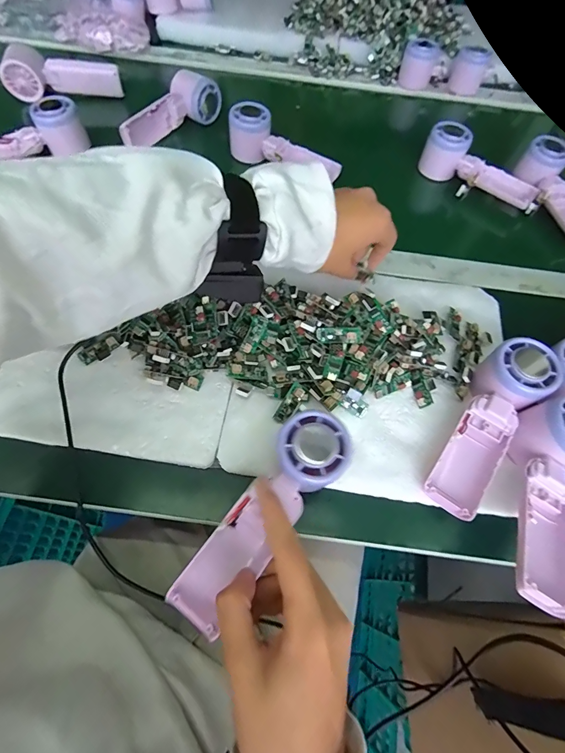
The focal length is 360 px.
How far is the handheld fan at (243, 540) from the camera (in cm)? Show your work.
Endpoints: (335, 419), (184, 616)
Actual size ~ 18.0 cm
Size in pixels = sqrt((335 - 184)**2 + (616 - 419)**2) = 248 px
Distance from the camera = focal length * actual size / size in pixels = 360 * 18.0 / 248 = 26.1 cm
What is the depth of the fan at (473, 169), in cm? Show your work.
Endpoints: (425, 142), (536, 205)
Actual size ~ 17.3 cm
Size in pixels = sqrt((536 - 425)**2 + (205 - 142)**2) = 128 px
Distance from the camera = focal length * actual size / size in pixels = 360 * 17.3 / 128 = 48.7 cm
